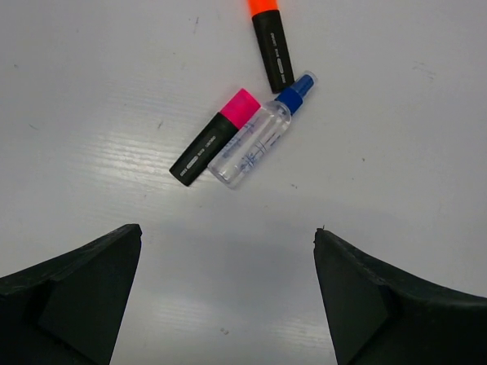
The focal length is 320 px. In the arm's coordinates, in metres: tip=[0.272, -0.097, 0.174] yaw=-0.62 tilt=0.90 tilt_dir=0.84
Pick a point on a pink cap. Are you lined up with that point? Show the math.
Pink cap: at (242, 106)
Spot straight below the gripper: (210, 216)
Offset right in the image ≈ 0.028 m
Offset up in the image ≈ 0.102 m
Image right, in the arm's axes = (cos(yaw), sin(yaw)) = (cos(-0.62), sin(-0.62)) = (0.814, -0.581)
Image up, in the arm's axes = (-sin(yaw), cos(yaw)) = (0.581, 0.814)
Move = offset right × image right + offset up × image up = 0.028 × (0.814, -0.581) + 0.102 × (0.581, 0.814) = (0.082, 0.067) m
Target = tip + move = (0.272, -0.097) + (0.082, 0.067) = (0.354, -0.030) m
Length of the move = √(0.082² + 0.067²) = 0.106 m
Lined up (within 0.02 m)? 0.106 ≥ 0.02, so no
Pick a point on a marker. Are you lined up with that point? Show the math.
Marker: at (266, 15)
Spot straight below the gripper: (210, 216)
Offset right in the image ≈ 0.049 m
Offset up in the image ≈ 0.187 m
Image right, in the arm's axes = (cos(yaw), sin(yaw)) = (cos(-0.62), sin(-0.62)) = (0.814, -0.581)
Image up, in the arm's axes = (-sin(yaw), cos(yaw)) = (0.581, 0.814)
Move = offset right × image right + offset up × image up = 0.049 × (0.814, -0.581) + 0.187 × (0.581, 0.814) = (0.149, 0.124) m
Target = tip + move = (0.272, -0.097) + (0.149, 0.124) = (0.421, 0.027) m
Length of the move = √(0.149² + 0.124²) = 0.194 m
Lined up (within 0.02 m)? 0.194 ≥ 0.02, so no
